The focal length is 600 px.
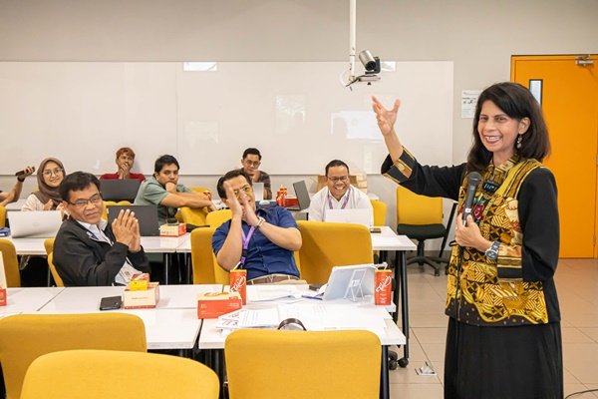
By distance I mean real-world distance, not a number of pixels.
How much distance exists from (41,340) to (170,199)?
11.1 feet

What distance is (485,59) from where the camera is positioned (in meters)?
7.14

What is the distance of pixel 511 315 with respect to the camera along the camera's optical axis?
1.95 metres

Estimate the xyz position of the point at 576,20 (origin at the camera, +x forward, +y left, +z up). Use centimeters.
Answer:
(706, -328, 211)

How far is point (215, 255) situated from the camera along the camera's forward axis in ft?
11.1

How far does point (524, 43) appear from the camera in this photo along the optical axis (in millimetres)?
7125

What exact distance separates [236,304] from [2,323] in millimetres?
915

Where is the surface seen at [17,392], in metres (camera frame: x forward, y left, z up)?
(2.15, 1.01, -0.70)

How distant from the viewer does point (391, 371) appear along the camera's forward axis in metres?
3.80

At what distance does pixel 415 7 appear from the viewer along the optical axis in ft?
23.1

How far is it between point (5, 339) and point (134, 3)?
19.3 feet

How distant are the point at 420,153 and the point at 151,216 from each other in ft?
12.5

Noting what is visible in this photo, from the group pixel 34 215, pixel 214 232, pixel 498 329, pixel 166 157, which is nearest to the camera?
pixel 498 329

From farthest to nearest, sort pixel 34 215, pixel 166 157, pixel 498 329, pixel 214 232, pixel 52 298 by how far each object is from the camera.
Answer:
1. pixel 166 157
2. pixel 34 215
3. pixel 214 232
4. pixel 52 298
5. pixel 498 329

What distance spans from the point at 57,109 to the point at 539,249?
6549 mm

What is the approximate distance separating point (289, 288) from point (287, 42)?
478cm

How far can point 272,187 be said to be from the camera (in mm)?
7293

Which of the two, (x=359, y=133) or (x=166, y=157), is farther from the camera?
(x=359, y=133)

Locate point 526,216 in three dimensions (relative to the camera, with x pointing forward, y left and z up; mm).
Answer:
(1909, -728, -56)

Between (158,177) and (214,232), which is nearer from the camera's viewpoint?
(214,232)

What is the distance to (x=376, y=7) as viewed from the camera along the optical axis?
7070mm

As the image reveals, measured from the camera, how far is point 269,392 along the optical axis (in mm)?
1785

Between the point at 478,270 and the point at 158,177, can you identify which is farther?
the point at 158,177
